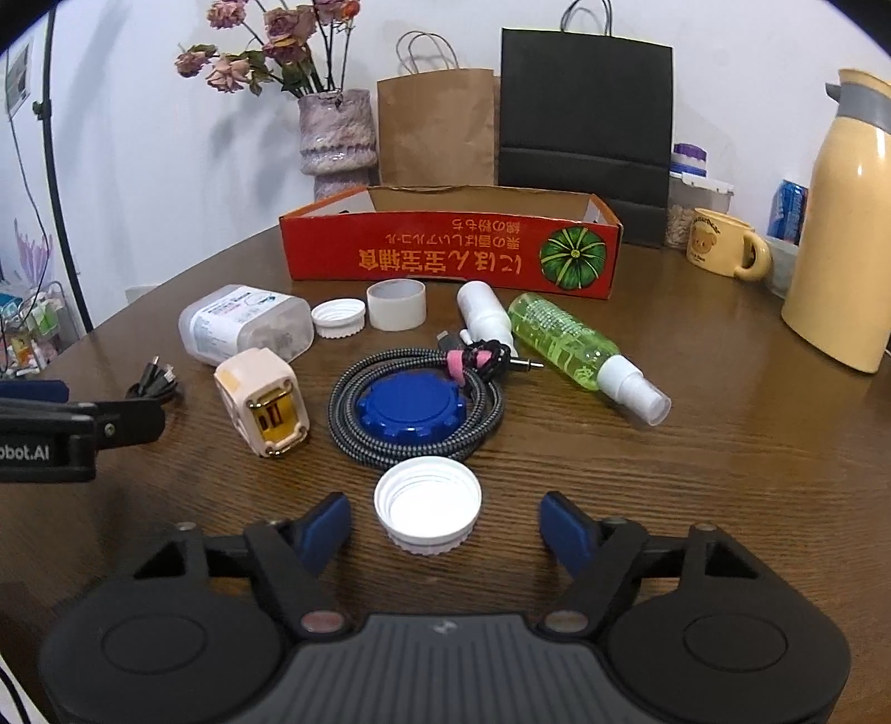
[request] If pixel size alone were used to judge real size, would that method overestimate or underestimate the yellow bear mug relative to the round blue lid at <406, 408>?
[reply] underestimate
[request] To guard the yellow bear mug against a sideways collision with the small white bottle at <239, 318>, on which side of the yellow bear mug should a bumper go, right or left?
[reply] left
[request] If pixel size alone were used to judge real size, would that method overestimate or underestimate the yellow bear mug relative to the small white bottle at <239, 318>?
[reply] underestimate
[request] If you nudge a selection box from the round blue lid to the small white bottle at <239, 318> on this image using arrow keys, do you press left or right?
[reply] left
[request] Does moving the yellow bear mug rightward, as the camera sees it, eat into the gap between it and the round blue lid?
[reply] no
